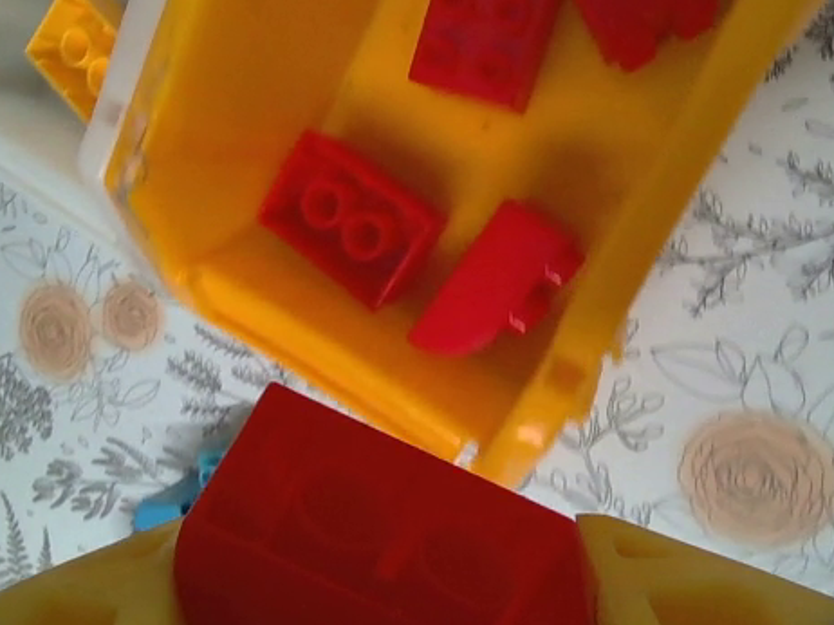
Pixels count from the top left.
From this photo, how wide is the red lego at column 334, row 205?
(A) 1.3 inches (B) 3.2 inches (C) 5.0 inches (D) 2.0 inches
A

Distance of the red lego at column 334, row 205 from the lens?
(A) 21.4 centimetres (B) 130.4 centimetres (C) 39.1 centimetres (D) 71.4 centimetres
A

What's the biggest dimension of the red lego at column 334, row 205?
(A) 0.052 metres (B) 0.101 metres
A

